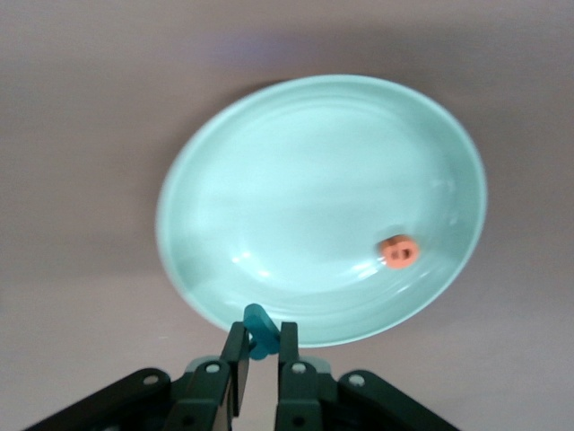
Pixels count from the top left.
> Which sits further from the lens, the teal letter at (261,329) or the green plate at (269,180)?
Looks like the green plate.
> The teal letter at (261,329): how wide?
That'd be about 1.2 centimeters.
